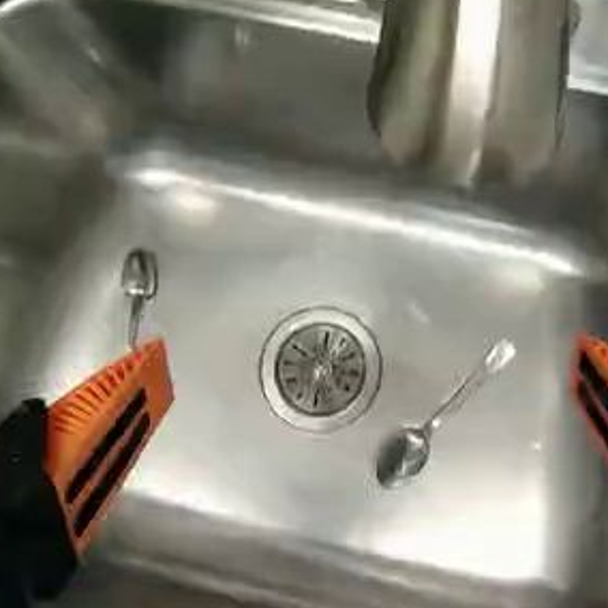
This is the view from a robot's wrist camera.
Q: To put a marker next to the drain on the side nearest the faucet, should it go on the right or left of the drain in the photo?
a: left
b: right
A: b
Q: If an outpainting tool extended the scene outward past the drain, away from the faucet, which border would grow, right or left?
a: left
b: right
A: a
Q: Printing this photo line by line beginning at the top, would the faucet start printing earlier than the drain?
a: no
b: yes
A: b
